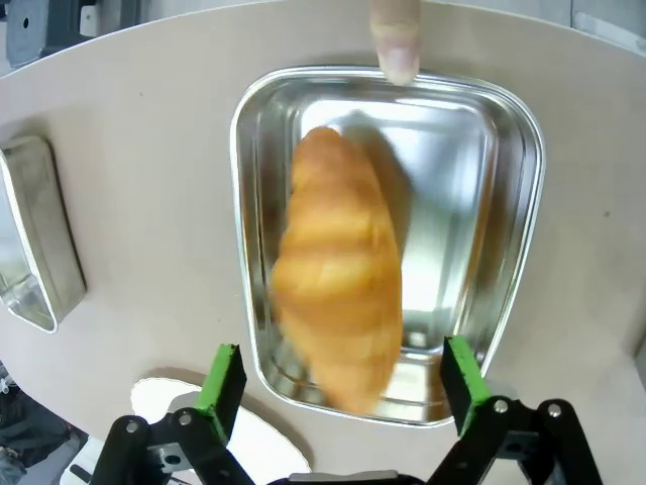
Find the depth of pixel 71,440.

1.729 meters

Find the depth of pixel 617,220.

0.164 meters

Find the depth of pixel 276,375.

0.214 meters

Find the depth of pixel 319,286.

0.144 meters

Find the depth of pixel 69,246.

0.276 meters

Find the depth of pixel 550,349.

0.211 meters

